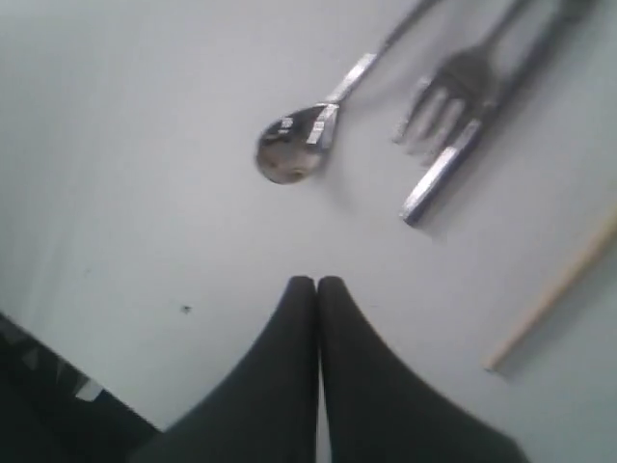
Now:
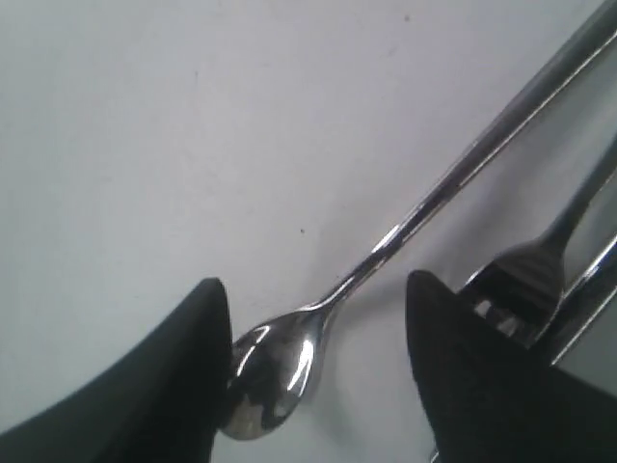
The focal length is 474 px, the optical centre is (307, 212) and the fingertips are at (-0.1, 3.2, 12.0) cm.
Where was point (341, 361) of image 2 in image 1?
[347, 150]
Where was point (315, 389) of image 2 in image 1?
[327, 163]
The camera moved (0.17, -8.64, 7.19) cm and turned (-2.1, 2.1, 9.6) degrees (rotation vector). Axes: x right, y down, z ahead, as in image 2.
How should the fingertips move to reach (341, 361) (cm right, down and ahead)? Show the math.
Same point in image 1: (347, 150)
Lens distortion: small
With the camera's turn undone = (347, 150) rotated by (2.1, -2.1, -9.6) degrees = (317, 128)
Shift in y = 128 − 361 = -233 px
Pixels from centre = 128 − 212 = -84 px
Depth = (focal length × move down − pixels from centre × move ahead) / shift = (474 × (-8.64) − (-84) × 7.19) / (-233) = (-4095.36 − (-603.96)) / (-233) = -3491.4 / (-233) = 15.0 cm
Right of the camera = (x − centre x) × depth / focal length = (341 − 307) × 15.0 / 474 = 1.1 cm
Down from the camera = (y − centre y) × depth / focal length = (361 − 212) × 15.0 / 474 = 4.7 cm
Offset = (right, down, depth) − fingertips = (1.1, 4.7, 15.0) − (-0.1, 3.2, 12.0) = (1.2, 1.5, 3.0) cm
Between the fingers? no
